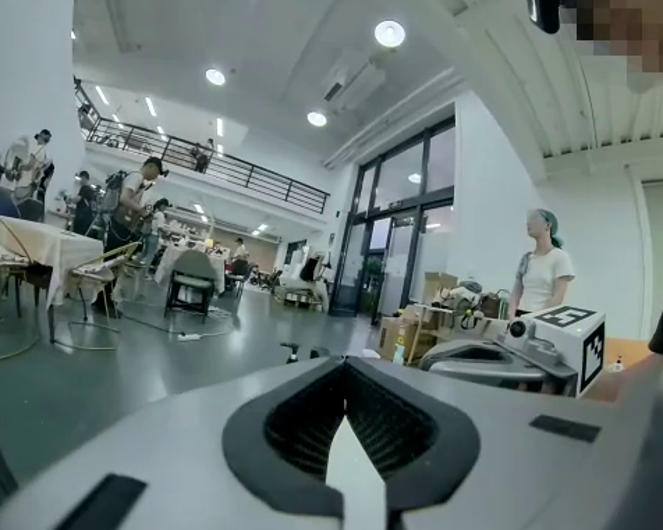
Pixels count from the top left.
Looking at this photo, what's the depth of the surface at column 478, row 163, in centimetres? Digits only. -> 247.0
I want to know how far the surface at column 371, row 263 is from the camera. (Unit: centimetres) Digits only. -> 489.2
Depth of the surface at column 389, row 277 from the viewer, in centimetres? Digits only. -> 422.0
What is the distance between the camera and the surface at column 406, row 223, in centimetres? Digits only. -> 411.3
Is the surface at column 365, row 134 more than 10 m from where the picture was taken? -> no
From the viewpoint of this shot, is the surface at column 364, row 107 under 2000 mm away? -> no
